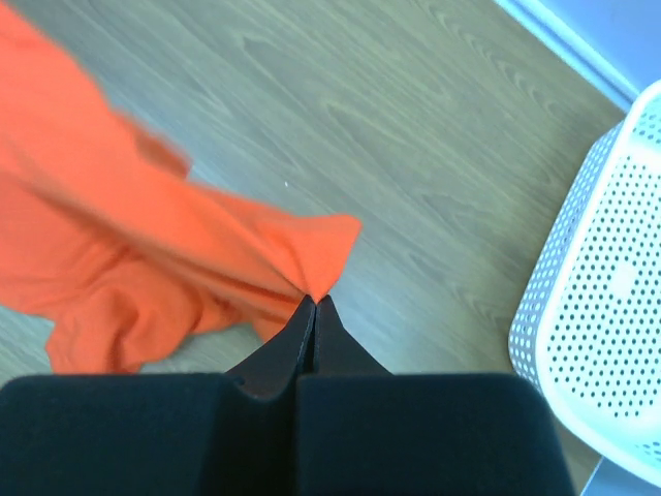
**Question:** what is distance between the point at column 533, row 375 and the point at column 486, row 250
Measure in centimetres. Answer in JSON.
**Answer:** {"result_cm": 13.4}

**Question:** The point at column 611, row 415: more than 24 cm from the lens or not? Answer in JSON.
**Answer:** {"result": true}

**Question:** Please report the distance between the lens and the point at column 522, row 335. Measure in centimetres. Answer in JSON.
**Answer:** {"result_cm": 37.4}

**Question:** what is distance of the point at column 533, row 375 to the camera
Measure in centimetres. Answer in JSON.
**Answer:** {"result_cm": 33.6}

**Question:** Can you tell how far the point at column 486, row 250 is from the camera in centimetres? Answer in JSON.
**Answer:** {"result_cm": 42.0}

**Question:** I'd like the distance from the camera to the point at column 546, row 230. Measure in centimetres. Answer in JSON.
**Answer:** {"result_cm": 43.4}

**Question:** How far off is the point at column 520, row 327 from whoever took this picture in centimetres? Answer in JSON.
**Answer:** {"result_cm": 38.5}

